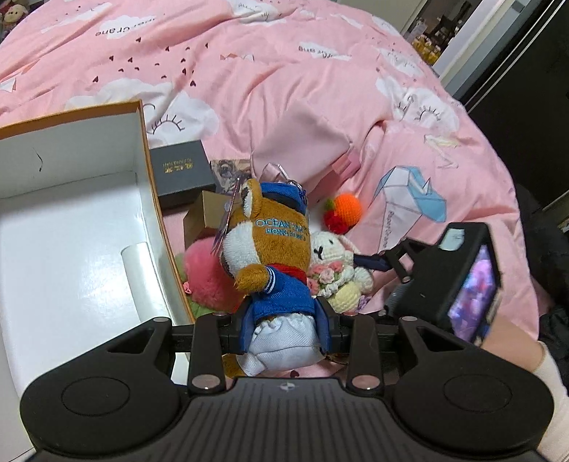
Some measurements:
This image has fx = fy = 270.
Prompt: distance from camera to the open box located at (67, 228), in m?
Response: 0.243 metres

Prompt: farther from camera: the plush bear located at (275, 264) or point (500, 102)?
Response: Point (500, 102)

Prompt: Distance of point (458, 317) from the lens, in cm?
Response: 12.6 centimetres

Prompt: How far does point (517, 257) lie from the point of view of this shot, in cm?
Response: 24.9 centimetres

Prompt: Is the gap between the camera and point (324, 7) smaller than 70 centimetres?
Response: No

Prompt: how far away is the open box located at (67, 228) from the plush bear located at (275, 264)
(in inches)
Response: 10.6 inches

